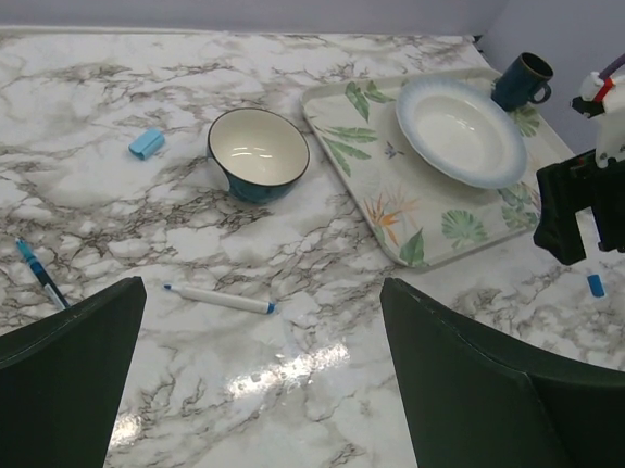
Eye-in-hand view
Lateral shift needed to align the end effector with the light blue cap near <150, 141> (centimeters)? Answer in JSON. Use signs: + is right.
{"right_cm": -14.4}
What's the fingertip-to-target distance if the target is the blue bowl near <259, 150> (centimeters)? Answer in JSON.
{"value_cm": 38.2}
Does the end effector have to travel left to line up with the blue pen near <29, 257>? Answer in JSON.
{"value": true}
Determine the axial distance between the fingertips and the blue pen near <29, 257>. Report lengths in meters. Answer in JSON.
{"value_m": 0.159}
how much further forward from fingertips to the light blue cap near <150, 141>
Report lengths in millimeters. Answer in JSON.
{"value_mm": 320}
